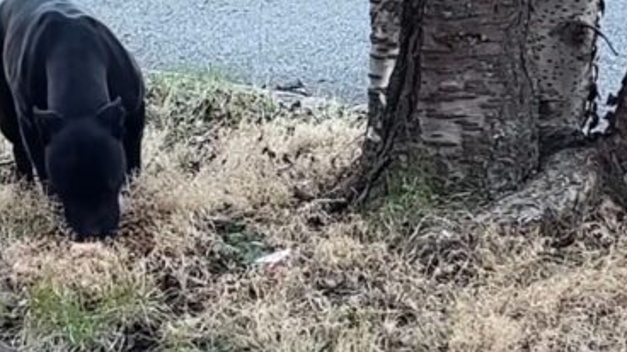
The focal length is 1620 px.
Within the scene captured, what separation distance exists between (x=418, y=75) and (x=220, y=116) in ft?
6.48

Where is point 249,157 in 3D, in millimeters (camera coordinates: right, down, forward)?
(-244, -72, 6195)

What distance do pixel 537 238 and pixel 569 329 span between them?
2.15 ft

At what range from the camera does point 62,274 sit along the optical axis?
16.2 ft

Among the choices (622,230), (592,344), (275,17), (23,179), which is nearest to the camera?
(592,344)

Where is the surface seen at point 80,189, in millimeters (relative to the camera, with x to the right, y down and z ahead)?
(-775, 45, 5392)

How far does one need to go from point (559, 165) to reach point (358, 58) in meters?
3.83

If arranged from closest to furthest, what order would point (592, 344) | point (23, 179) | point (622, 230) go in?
point (592, 344)
point (622, 230)
point (23, 179)

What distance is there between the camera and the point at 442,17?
16.9ft

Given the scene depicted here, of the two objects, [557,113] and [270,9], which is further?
[270,9]

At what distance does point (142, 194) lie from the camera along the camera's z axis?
229 inches

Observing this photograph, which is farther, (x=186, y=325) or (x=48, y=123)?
(x=48, y=123)

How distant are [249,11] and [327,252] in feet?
18.4

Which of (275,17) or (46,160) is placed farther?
(275,17)

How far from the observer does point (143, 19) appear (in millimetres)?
10316

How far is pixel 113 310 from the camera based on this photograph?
4711 mm

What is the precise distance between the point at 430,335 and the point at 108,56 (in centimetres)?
196

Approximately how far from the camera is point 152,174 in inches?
240

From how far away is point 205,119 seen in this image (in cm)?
707

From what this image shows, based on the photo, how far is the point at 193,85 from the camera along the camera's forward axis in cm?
759

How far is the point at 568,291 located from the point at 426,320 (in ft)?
1.40

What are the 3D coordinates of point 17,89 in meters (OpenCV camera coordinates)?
(-1.07, -0.31, 5.83)

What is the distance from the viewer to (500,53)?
17.0 ft
